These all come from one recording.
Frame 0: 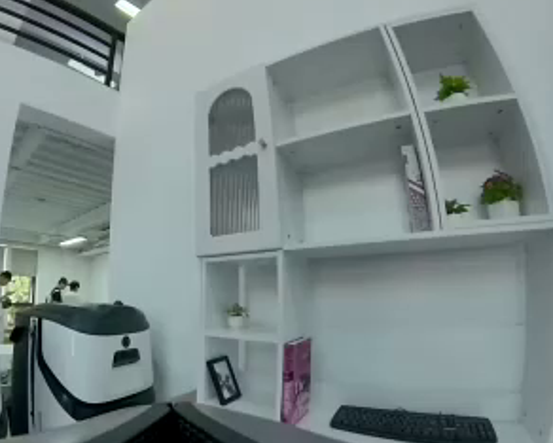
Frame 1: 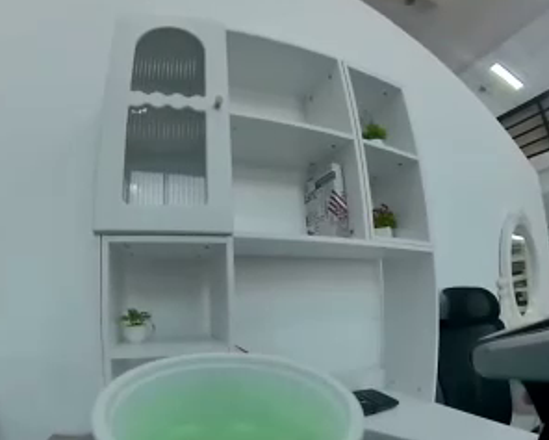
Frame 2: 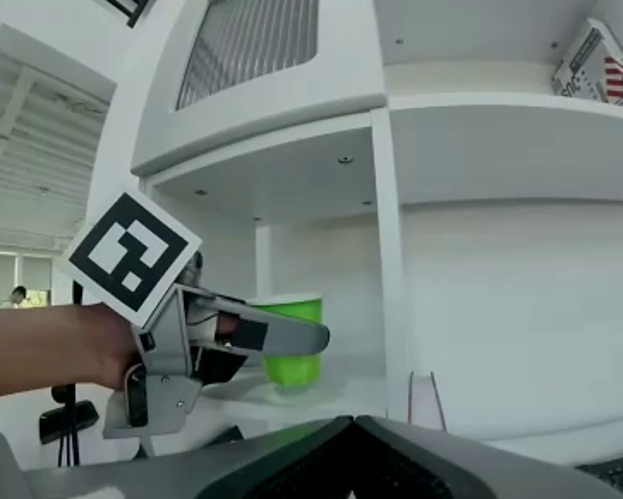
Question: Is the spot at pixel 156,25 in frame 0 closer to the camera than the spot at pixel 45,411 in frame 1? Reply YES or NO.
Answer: NO.

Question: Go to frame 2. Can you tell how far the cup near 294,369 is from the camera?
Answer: About 207mm.

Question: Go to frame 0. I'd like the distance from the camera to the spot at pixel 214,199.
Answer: About 925mm.

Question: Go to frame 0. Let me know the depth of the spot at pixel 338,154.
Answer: About 955mm.

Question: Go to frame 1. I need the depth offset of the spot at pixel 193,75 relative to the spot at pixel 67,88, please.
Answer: About -157mm.

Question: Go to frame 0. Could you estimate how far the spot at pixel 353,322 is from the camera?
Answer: About 937mm.

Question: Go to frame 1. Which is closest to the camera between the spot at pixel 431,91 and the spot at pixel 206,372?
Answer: The spot at pixel 206,372.

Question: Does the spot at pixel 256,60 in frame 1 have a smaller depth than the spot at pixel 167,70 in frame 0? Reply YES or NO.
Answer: YES.

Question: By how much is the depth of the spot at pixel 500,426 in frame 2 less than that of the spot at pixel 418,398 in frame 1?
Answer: 510mm.

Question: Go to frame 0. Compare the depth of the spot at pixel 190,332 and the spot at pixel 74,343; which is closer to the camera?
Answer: The spot at pixel 74,343.

